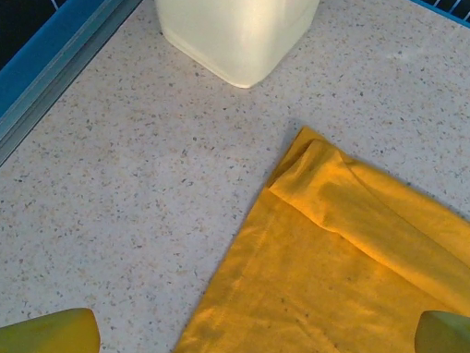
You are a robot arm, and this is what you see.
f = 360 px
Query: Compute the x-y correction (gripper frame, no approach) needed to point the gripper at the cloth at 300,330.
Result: Right 0.034 metres, then down 0.137 metres.
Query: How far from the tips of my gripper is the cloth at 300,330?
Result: 0.190 metres.
